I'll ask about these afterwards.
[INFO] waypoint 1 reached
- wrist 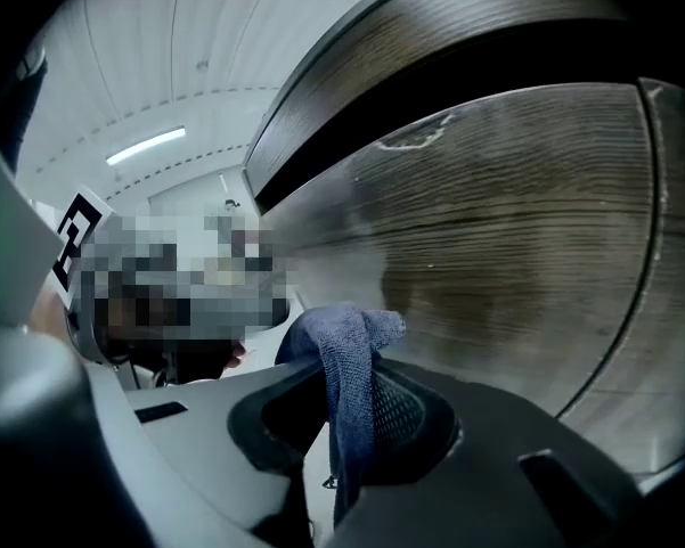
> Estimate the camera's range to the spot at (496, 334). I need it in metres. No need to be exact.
Maybe 0.09 m.
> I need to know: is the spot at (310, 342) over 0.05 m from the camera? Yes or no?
yes
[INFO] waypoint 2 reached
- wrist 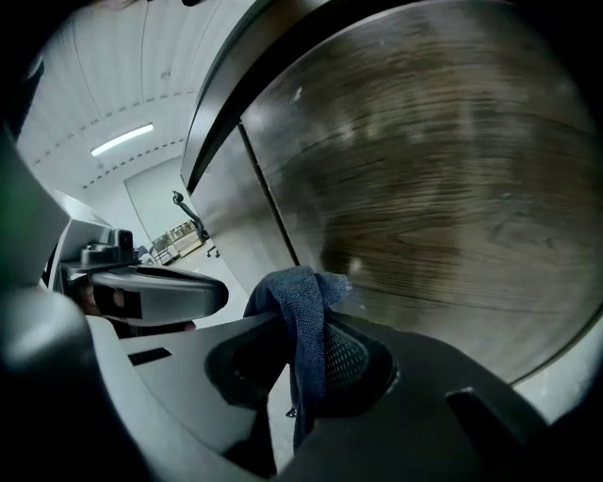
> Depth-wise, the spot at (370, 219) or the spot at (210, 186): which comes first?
I'd say the spot at (370, 219).
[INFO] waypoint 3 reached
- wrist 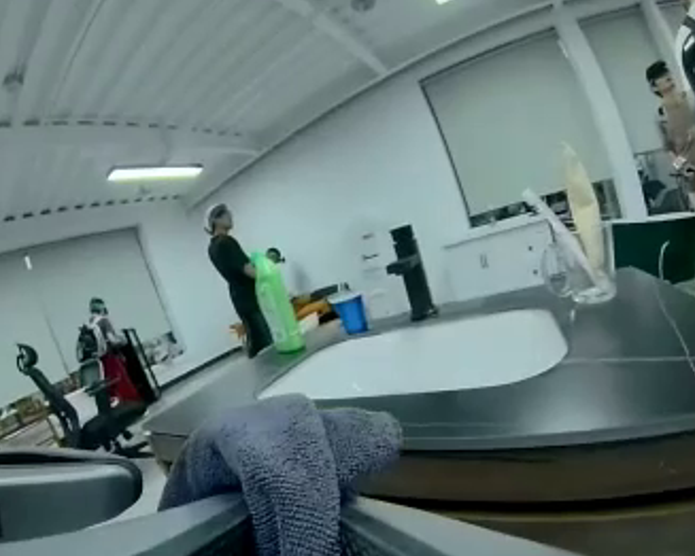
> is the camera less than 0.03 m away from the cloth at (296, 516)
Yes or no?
no
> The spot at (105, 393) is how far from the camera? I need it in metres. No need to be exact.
It's 1.71 m away.
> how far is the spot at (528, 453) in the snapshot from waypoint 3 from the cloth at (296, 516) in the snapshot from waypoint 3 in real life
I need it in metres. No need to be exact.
approx 0.21 m
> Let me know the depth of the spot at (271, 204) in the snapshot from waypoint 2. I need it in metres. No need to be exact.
Somewhere near 0.15 m.
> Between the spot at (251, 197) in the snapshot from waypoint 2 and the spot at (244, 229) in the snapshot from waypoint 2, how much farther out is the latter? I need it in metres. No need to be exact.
0.06 m behind.
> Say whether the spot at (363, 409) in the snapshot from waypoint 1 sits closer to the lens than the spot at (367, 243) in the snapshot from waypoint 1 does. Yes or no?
yes
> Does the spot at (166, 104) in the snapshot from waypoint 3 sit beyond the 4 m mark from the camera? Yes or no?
no
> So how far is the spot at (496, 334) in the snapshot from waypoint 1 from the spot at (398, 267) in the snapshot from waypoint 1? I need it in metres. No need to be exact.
They're about 0.09 m apart.
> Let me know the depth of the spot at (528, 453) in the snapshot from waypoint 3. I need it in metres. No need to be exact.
0.20 m or so.
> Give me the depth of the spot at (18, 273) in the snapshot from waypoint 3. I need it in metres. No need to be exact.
About 2.79 m.
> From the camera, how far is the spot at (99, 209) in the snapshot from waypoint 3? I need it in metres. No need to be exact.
I'd estimate 3.80 m.
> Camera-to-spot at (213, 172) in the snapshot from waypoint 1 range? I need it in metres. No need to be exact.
I'd say 3.06 m.
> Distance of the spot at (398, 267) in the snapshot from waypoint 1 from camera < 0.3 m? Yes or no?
yes
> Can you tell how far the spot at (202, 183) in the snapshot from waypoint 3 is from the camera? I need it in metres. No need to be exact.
About 4.77 m from the camera.
